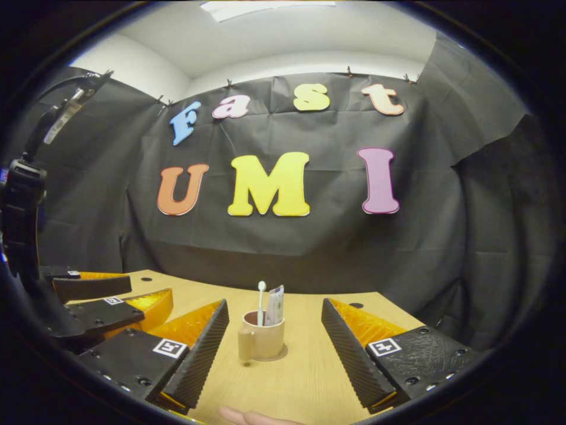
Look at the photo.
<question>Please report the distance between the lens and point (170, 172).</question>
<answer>Depth: 95.4 centimeters.</answer>
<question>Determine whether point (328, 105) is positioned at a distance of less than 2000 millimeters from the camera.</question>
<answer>Yes.</answer>
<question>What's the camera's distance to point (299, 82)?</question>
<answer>Looks like 93.3 centimeters.</answer>
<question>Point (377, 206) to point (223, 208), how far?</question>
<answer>66.1 centimeters or so.</answer>
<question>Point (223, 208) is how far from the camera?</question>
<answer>Maybe 83.8 centimeters.</answer>
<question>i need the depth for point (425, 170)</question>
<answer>It's 62.7 centimeters away.</answer>
